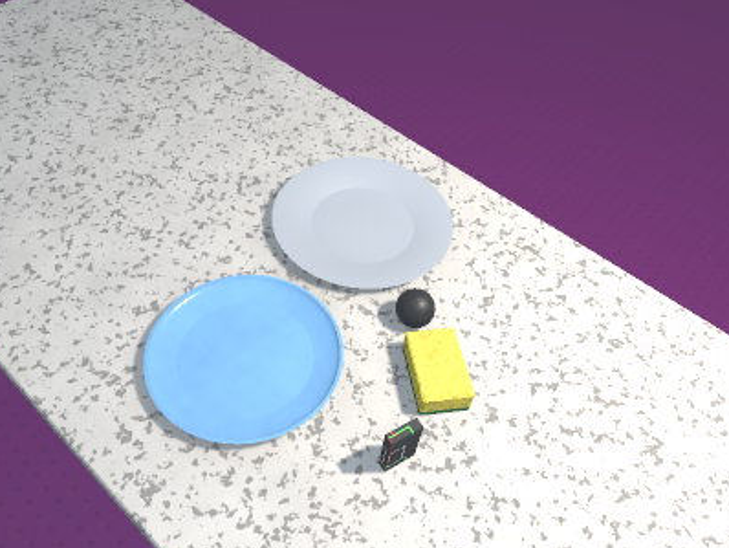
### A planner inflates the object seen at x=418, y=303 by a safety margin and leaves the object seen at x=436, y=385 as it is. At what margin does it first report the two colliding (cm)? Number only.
1.2

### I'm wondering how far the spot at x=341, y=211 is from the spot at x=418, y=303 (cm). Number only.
19.9

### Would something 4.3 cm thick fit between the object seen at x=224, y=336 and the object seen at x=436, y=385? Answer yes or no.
yes

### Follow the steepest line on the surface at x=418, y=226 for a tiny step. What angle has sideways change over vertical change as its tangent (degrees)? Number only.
75

